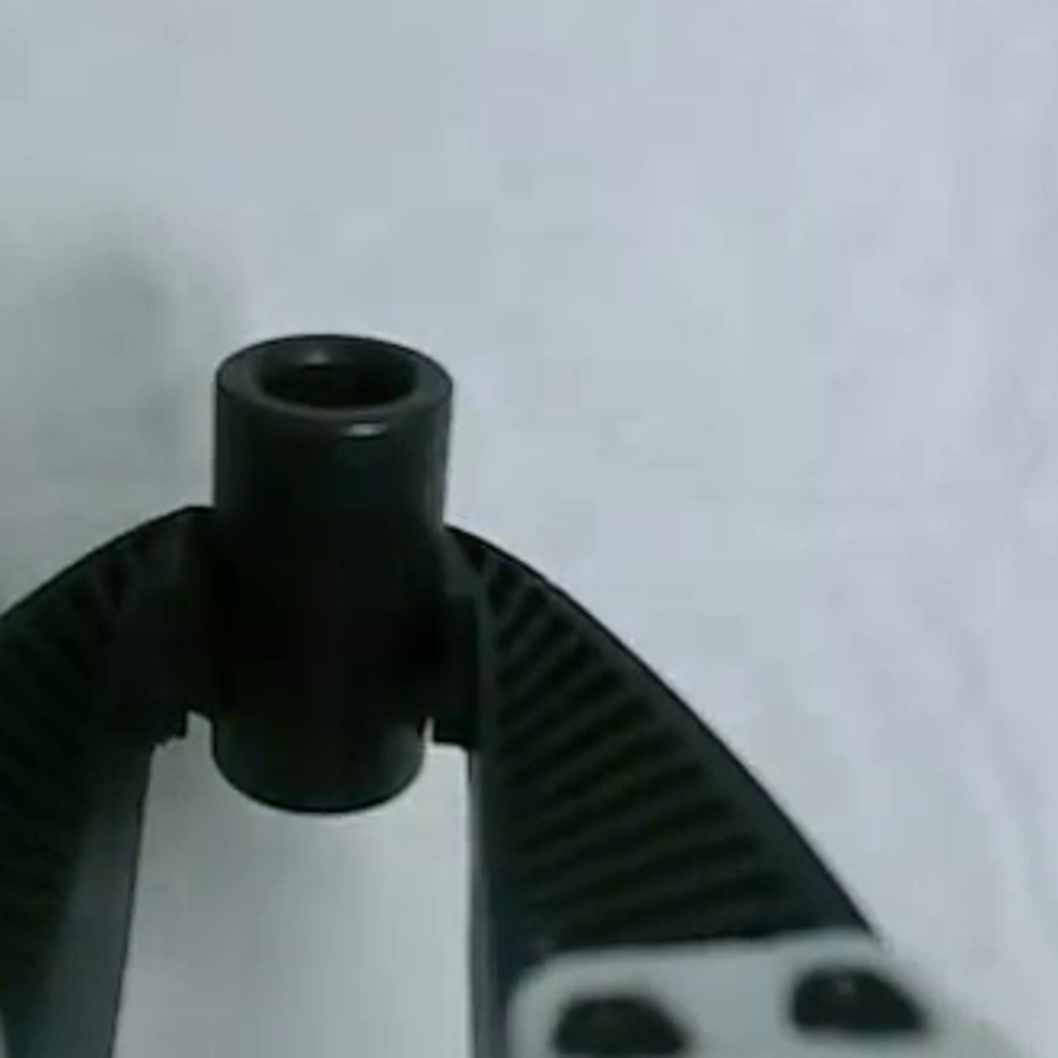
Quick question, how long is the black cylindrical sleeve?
Approximately 43 mm

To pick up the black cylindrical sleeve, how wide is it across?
Approximately 22 mm

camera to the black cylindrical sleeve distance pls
Approximately 117 mm

